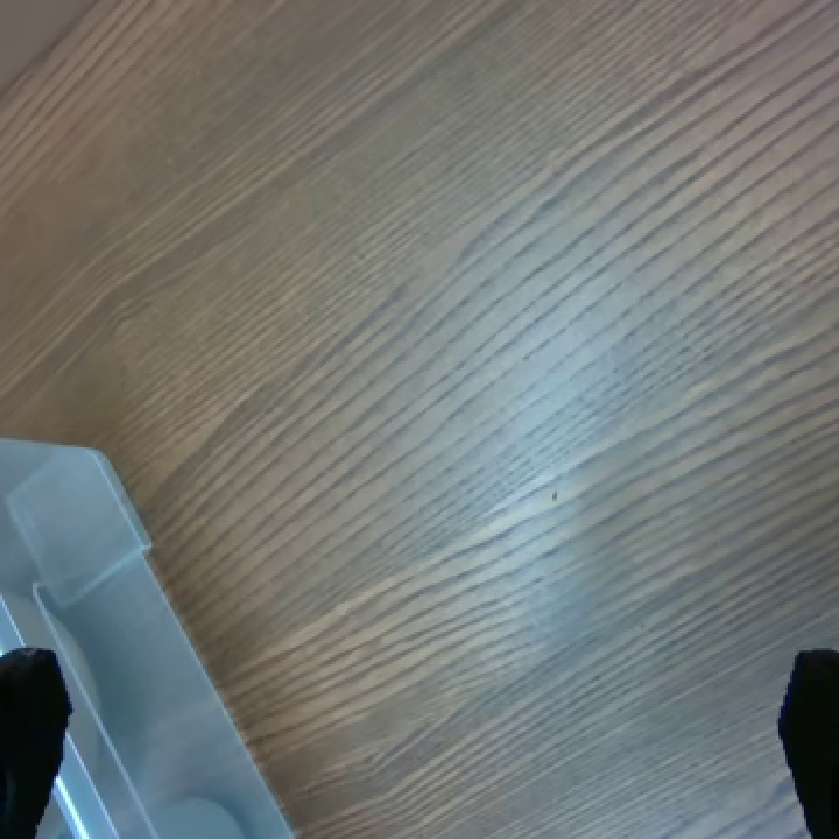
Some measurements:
Operator check: the container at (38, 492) left or right of TCP?
left
What's the along-axis gap between the gripper tips and the container in mm? Leave out the unit.
296
